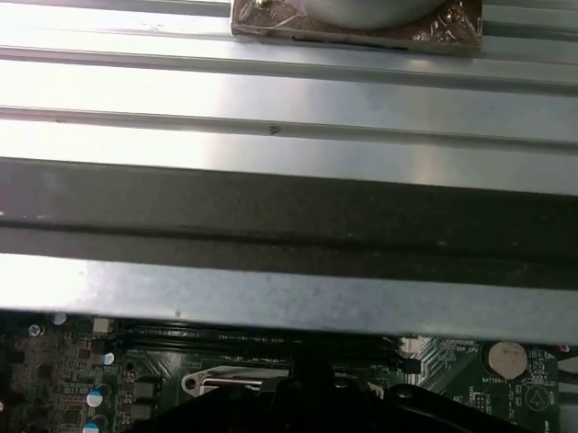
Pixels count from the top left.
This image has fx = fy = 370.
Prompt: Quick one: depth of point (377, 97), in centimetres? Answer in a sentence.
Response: Relative to the camera, point (377, 97) sits at a depth of 23.3 centimetres.

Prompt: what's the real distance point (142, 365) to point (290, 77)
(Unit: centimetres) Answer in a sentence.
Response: distance from point (142, 365) to point (290, 77) is roughly 18.8 centimetres

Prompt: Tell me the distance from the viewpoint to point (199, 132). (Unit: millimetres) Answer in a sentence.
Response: Relative to the camera, point (199, 132) sits at a depth of 228 millimetres.

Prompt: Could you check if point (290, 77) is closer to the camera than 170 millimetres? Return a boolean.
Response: False

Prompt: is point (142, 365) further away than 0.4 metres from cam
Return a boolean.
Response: False

